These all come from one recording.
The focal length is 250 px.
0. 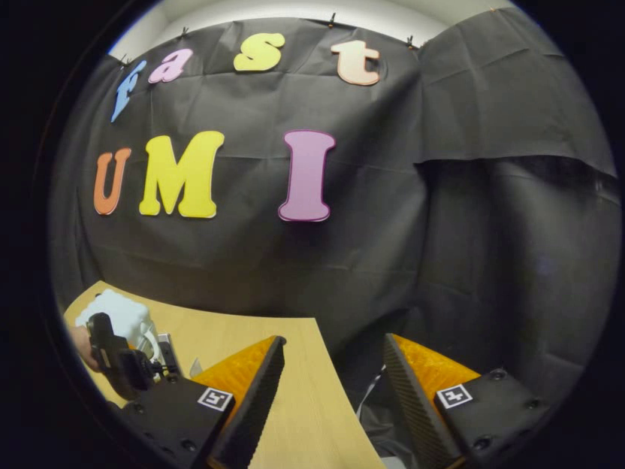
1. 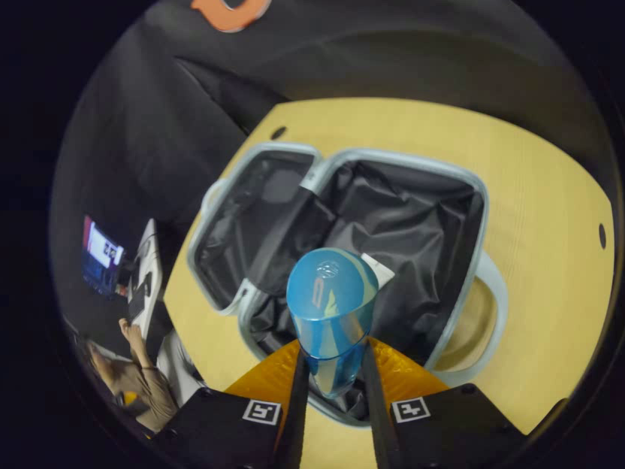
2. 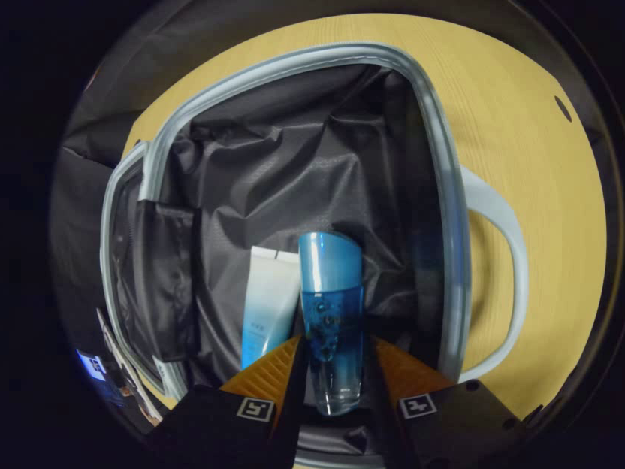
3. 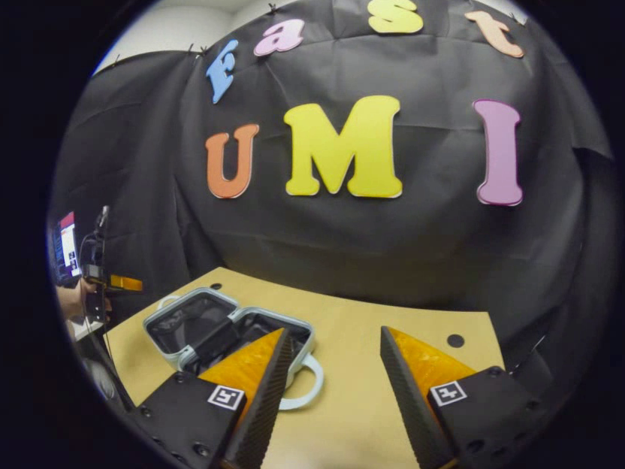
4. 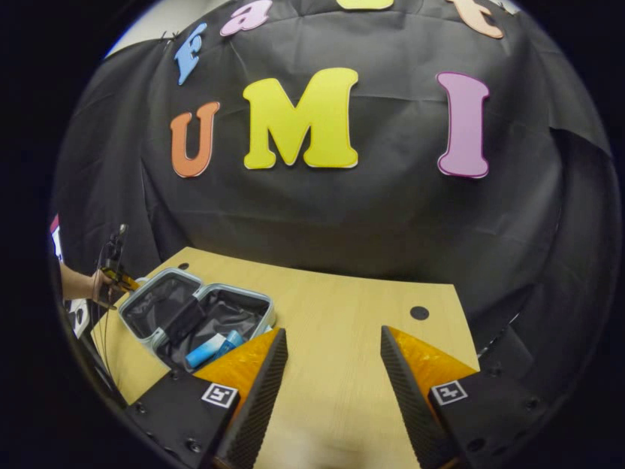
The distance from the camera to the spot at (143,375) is forty centimetres.
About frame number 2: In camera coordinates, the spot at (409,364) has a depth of nine centimetres.
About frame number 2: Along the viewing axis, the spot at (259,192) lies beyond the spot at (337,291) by eight centimetres.
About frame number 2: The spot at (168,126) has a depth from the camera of nineteen centimetres.
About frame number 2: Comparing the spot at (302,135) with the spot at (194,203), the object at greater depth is the spot at (194,203).
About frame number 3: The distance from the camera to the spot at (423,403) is six centimetres.
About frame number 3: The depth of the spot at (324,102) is sixty-seven centimetres.
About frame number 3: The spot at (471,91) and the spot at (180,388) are eighty-three centimetres apart.
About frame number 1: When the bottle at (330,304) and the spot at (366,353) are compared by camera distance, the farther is the spot at (366,353).
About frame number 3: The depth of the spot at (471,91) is forty-seven centimetres.
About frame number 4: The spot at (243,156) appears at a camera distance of seventy-five centimetres.
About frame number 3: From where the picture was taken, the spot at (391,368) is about eleven centimetres away.
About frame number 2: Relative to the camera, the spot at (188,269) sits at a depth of twenty-three centimetres.
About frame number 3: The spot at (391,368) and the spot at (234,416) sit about nine centimetres from each other.
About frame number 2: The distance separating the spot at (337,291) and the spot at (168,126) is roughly twenty-three centimetres.
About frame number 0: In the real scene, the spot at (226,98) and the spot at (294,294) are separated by eighty-three centimetres, point to point.
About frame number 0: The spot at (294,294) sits eighty-three centimetres from the camera.
